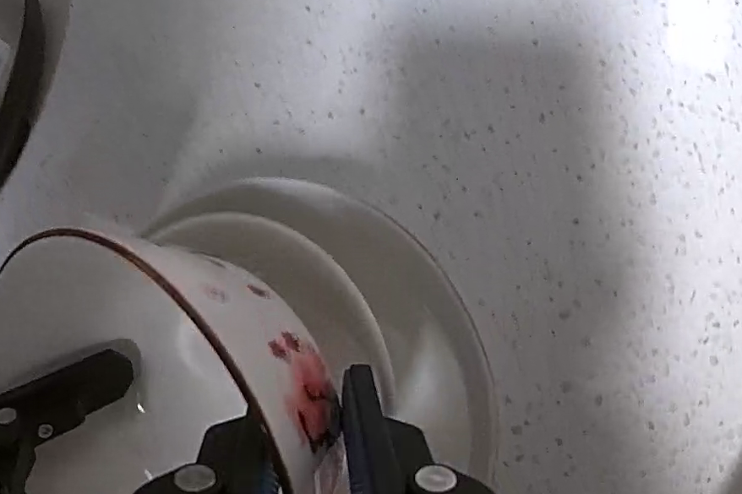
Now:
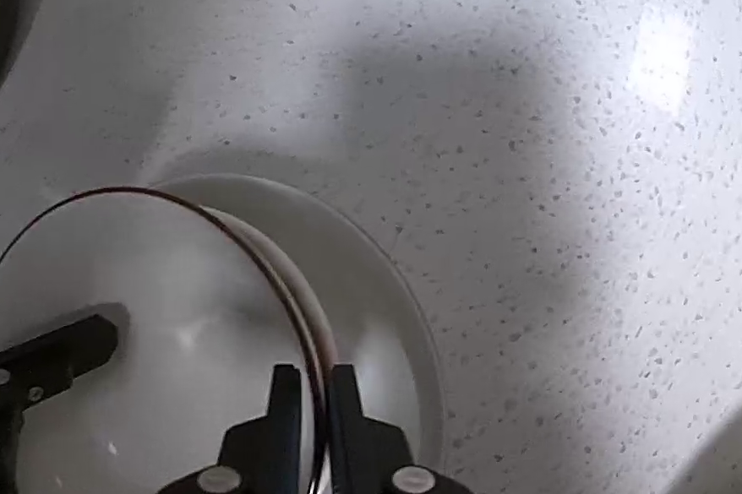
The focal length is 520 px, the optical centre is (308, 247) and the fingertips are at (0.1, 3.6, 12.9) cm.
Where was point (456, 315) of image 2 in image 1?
[503, 298]
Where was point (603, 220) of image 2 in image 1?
[644, 183]
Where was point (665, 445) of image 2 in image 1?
[731, 414]
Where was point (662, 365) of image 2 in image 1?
[721, 329]
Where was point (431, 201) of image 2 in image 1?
[466, 184]
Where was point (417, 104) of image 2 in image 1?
[442, 88]
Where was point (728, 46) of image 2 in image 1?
out of view
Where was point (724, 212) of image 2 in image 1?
out of view
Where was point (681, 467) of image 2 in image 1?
out of view
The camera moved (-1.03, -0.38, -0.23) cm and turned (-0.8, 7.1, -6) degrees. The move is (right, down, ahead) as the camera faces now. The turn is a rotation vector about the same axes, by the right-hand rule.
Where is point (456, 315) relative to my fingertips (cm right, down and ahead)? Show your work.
Match in image 1: (503, 298)
Lens distortion: too large to triangulate
Depth ≈ 20.4 cm
Right of the camera ≈ 6.0 cm
Down from the camera ≈ 2.8 cm
Offset = (right, down, depth) - fingertips = (6.0, 2.8, 20.4) - (0.1, 3.6, 12.9) = (5.9, -0.8, 7.5) cm
Between the fingers? no
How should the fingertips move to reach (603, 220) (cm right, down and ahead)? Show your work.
Match in image 1: (644, 183)
Lens distortion: too large to triangulate
Depth ≈ 19.3 cm
Right of the camera ≈ 12.4 cm
Down from the camera ≈ -1.1 cm
Offset = (right, down, depth) - fingertips = (12.4, -1.1, 19.3) - (0.1, 3.6, 12.9) = (12.3, -4.7, 6.4) cm
Between the fingers? no
